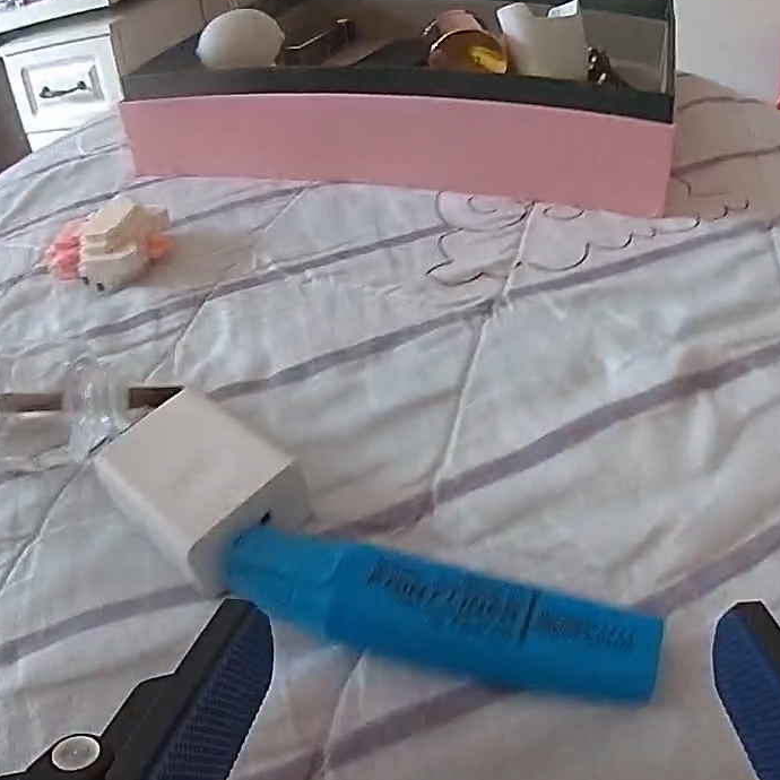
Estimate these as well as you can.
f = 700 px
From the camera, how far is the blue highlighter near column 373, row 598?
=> The depth is 15.0 cm.
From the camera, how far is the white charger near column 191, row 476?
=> The depth is 16.7 cm.
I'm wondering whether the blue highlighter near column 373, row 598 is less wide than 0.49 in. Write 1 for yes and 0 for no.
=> 0
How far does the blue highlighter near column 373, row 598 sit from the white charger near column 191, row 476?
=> I'd say 5.9 cm.
